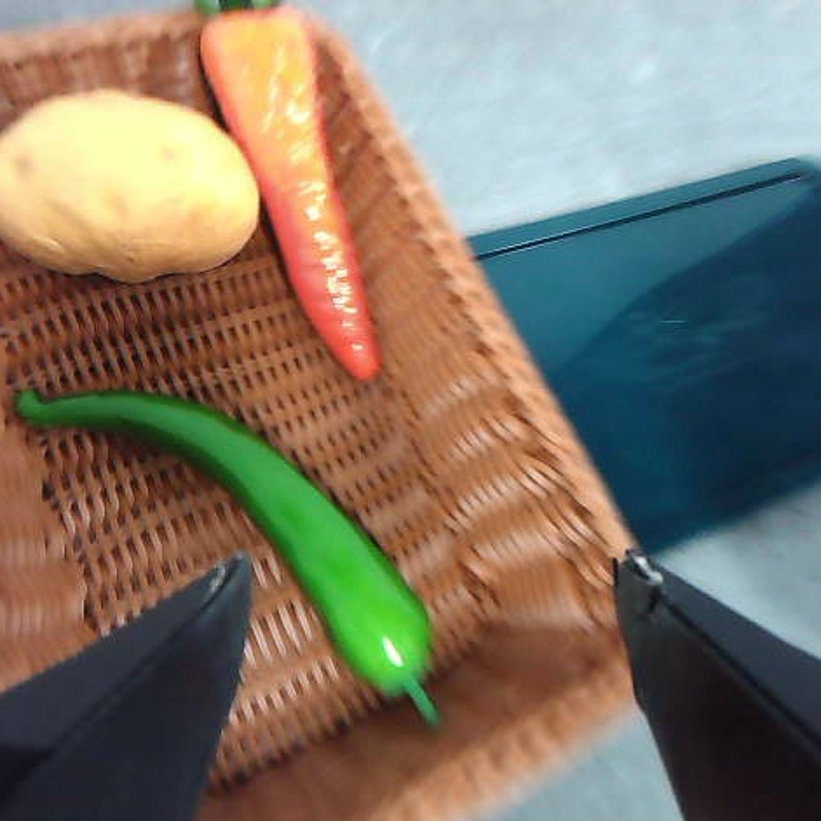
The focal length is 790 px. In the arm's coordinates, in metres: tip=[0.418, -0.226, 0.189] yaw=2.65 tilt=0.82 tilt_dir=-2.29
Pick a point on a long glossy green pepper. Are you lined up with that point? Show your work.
Long glossy green pepper: at (258, 502)
Where the gripper would land if lowered straight down: (328, 687)
Offset right in the image: about -0.030 m
Offset up in the image: about 0.056 m
Image right, in the arm's axes = (cos(yaw), sin(yaw)) = (cos(2.65), sin(2.65)) = (-0.882, 0.472)
Image up, in the arm's axes = (-sin(yaw), cos(yaw)) = (-0.472, -0.882)
Move = offset right * image right + offset up * image up = -0.030 * (-0.882, 0.472) + 0.056 * (-0.472, -0.882) = (0.000, -0.064) m
New position = tip + move = (0.418, -0.226) + (0.000, -0.064) = (0.418, -0.290) m
Length of the move = sqrt(0.000^2 + (-0.064)^2) = 0.064 m
Lined up (within 0.02 m)? 0.064 >= 0.02, so no
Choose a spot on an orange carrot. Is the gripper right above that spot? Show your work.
Orange carrot: at (293, 166)
Where the gripper would land if lowered straight down: (328, 687)
Offset right in the image: about -0.029 m
Offset up in the image: about 0.184 m
Image right, in the arm's axes = (cos(yaw), sin(yaw)) = (cos(2.65), sin(2.65)) = (-0.882, 0.472)
Image up, in the arm's axes = (-sin(yaw), cos(yaw)) = (-0.472, -0.882)
Move = offset right * image right + offset up * image up = -0.029 * (-0.882, 0.472) + 0.184 * (-0.472, -0.882) = (-0.061, -0.176) m
New position = tip + move = (0.418, -0.226) + (-0.061, -0.176) = (0.357, -0.402) m
Length of the move = sqrt((-0.061)^2 + (-0.176)^2) = 0.186 m
Lined up (within 0.02 m)? 0.186 >= 0.02, so no
